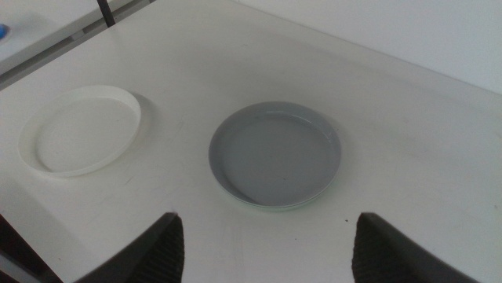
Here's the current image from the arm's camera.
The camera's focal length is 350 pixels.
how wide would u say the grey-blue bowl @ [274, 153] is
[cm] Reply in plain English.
From the image, the width of the grey-blue bowl @ [274, 153] is estimated at 18.5 centimetres.
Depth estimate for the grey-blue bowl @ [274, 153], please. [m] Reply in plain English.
Along the camera's viewing axis, the grey-blue bowl @ [274, 153] is 0.511 metres out.
